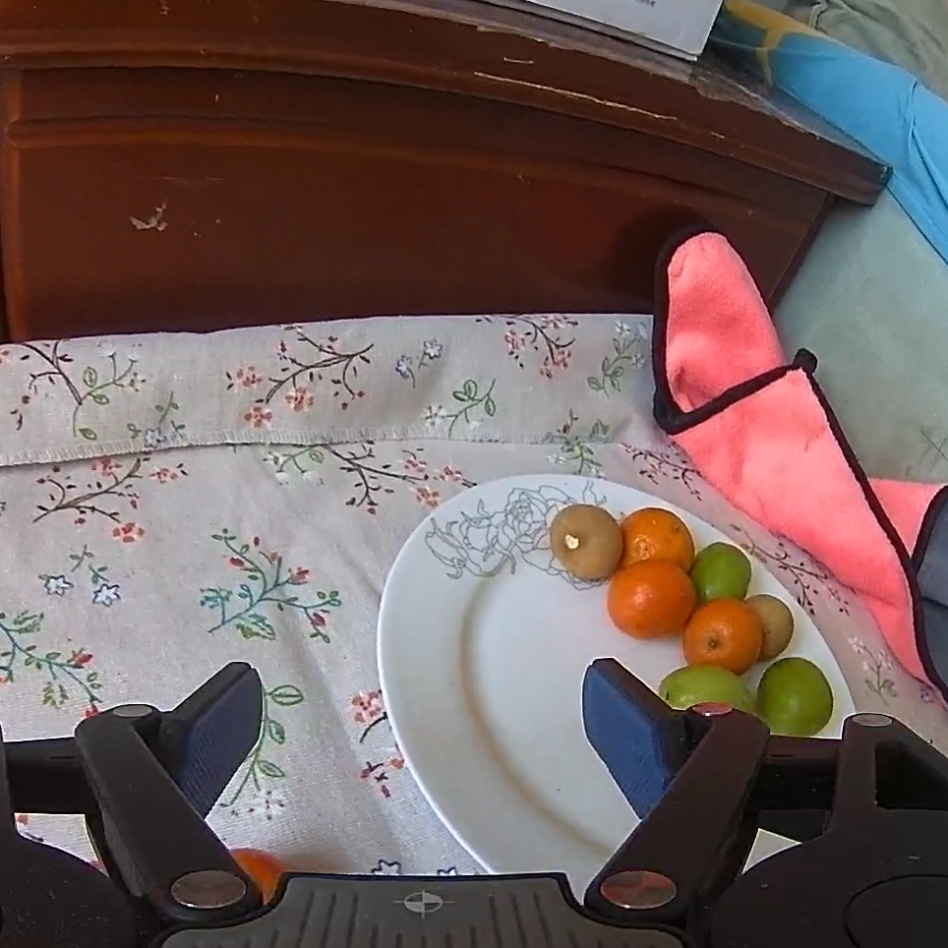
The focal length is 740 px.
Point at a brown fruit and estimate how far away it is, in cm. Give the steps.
Position in the image: (585, 535)
Endpoints: (586, 504), (586, 579)
Span in pixels = 579 − 504 = 75 px
Real span ≈ 2.9 cm
Depth = focal length × real span / span in pixels = 740 × 2.9 / 75 = 28.6 cm
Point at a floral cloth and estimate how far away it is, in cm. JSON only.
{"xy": [39, 535], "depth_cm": 24.2}
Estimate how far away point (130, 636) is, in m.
0.224
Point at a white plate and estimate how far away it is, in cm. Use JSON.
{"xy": [487, 637], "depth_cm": 25.8}
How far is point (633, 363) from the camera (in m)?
0.383
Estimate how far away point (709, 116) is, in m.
0.286
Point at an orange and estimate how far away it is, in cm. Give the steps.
Position in the image: (651, 598)
Endpoints: (651, 560), (651, 637)
Span in pixels = 637 − 560 = 77 px
Real span ≈ 2.9 cm
Depth = focal length × real span / span in pixels = 740 × 2.9 / 77 = 27.9 cm
